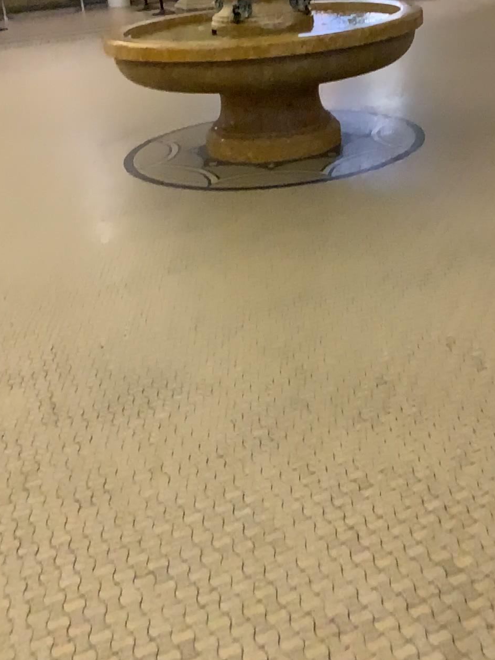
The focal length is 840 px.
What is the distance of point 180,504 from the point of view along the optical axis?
219cm

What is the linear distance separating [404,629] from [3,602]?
0.89m

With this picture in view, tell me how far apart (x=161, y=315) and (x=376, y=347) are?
0.88m

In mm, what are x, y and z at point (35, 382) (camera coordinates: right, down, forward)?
(-709, 174, 2867)

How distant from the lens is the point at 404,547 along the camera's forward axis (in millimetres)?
1949

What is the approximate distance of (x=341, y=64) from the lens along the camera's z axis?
14.8ft

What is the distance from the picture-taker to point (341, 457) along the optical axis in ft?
7.53

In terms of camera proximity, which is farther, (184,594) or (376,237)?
(376,237)

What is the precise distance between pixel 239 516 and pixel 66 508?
0.46 meters

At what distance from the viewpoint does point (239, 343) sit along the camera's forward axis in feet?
9.69

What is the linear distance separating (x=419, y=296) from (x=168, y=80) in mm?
2117

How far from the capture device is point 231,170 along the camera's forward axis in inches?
179

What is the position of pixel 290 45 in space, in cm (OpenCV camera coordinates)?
(23, -154, 441)

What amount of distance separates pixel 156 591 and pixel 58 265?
218 cm

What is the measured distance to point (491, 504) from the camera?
2.05 metres

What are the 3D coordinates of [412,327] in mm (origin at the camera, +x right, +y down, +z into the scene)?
(575, -7, 2900)

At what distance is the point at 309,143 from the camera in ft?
15.4

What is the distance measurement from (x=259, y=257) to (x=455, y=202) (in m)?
1.07

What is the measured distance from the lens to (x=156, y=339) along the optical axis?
305 cm
